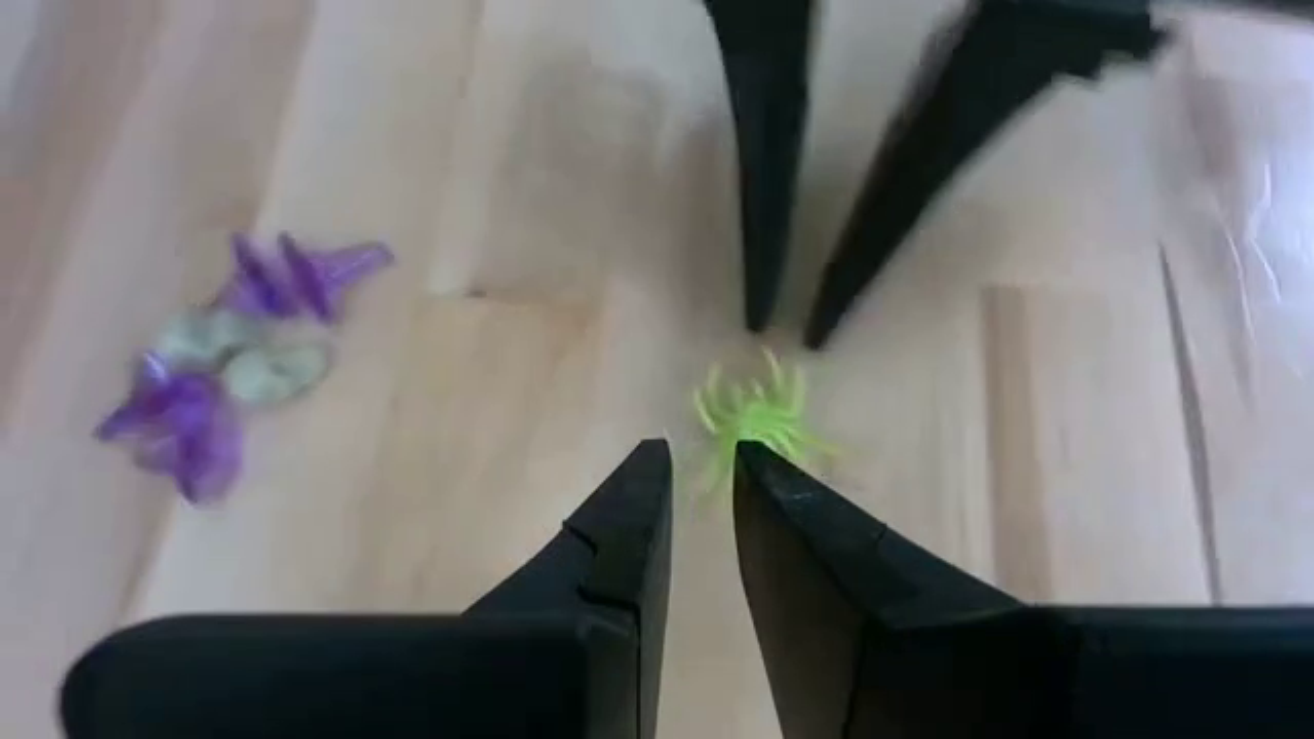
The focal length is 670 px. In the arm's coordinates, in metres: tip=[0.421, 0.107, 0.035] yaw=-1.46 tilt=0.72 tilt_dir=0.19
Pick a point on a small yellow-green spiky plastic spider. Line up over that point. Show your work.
Small yellow-green spiky plastic spider: pixel (750, 411)
Going straight down, the gripper lands at: (713, 509)
Error right in the image: about 0.008 m
Error up in the image: about 0.021 m
Image right, in the arm's axes = (cos(yaw), sin(yaw)) = (cos(-1.46), sin(-1.46)) = (0.111, -0.994)
Image up, in the arm's axes = (-sin(yaw), cos(yaw)) = (0.994, 0.111)
Move = error right * image right + error up * image up = 0.008 * (0.111, -0.994) + 0.021 * (0.994, 0.111) = (0.022, -0.006) m
Goal = tip + move = (0.421, 0.107) + (0.022, -0.006) = (0.443, 0.101) m
Distance to move = sqrt(0.022^2 + (-0.006)^2) = 0.023 m
Lined up already (within 0.02 m)? 0.023 >= 0.02, so no
